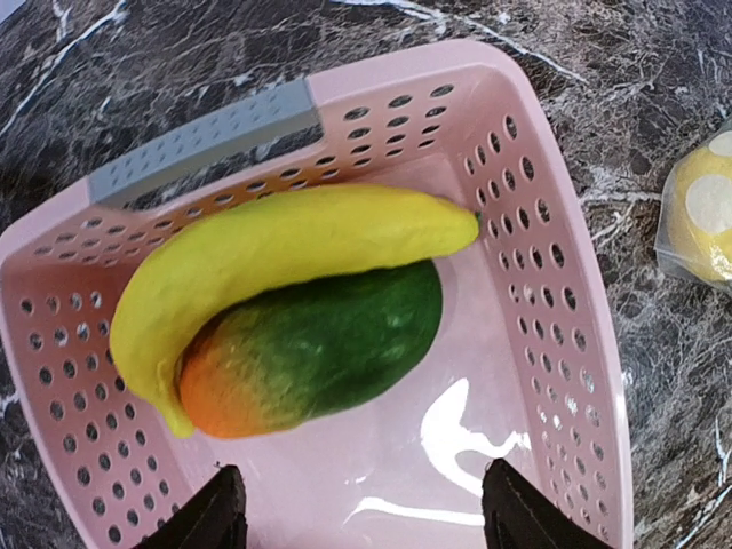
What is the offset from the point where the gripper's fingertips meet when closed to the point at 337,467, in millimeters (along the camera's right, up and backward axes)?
(-12, -44, -93)

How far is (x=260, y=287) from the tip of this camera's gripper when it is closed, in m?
0.070

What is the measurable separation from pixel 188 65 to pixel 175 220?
108mm

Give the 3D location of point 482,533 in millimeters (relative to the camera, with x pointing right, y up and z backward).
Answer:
(72, -148, -184)

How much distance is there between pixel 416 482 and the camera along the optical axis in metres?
0.185

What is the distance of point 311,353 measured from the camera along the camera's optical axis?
13.4cm

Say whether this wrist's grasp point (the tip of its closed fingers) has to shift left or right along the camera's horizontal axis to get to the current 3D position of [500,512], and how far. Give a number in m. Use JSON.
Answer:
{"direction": "right", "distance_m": 0.031}

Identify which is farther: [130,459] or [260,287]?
[130,459]

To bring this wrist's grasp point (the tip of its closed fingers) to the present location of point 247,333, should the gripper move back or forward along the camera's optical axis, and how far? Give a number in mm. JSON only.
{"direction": "forward", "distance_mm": 47}

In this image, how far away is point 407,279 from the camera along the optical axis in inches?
5.54

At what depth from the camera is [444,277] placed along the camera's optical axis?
0.603 ft

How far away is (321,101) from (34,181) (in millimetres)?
223

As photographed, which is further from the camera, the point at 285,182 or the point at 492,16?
the point at 492,16

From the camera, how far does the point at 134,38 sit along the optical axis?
192 mm

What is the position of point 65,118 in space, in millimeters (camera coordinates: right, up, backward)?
(-190, 103, -194)

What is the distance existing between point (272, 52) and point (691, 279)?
0.914 ft

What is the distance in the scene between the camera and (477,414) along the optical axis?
7.25 inches

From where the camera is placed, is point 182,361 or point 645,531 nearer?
point 182,361

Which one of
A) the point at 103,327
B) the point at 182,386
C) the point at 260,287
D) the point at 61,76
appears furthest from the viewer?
the point at 61,76

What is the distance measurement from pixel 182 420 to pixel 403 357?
103mm

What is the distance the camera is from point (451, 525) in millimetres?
184

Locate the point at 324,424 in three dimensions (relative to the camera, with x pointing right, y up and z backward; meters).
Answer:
(-0.016, -0.074, -0.186)

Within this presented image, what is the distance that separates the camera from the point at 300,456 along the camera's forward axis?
186 millimetres

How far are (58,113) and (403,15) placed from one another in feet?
0.749

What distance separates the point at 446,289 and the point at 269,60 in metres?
0.154

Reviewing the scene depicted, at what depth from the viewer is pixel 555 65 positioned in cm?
18.5

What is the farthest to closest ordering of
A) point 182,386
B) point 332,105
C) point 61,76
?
point 61,76 > point 182,386 > point 332,105
